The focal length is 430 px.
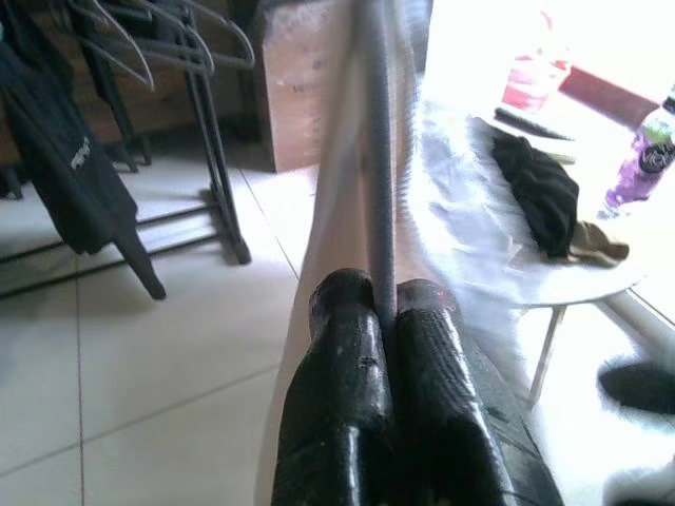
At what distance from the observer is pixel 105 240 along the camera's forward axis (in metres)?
0.810

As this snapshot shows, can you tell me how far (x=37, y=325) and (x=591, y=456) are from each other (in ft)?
3.950

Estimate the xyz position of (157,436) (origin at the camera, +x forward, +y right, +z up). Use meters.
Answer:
(0.816, -0.350, -0.360)

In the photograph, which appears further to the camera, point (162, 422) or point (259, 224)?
point (259, 224)

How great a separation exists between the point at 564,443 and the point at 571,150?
568 mm

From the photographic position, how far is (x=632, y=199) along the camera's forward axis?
65.8 centimetres

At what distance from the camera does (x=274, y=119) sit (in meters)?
1.235

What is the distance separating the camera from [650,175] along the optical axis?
2.020 feet

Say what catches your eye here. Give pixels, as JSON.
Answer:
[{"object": "grey hanger", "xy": [377, 158]}]

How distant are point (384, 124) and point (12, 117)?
0.778 metres

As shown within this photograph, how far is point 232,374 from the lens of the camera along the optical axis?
2.918 ft

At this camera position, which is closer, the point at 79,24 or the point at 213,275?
the point at 79,24

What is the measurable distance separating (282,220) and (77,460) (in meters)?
0.724

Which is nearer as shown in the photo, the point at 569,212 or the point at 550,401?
the point at 569,212

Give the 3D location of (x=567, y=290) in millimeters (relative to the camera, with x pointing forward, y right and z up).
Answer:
(566, 312, -52)

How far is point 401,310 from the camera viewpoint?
0.248 feet

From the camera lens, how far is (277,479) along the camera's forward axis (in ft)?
0.205

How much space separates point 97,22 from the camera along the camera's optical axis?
70.8 cm
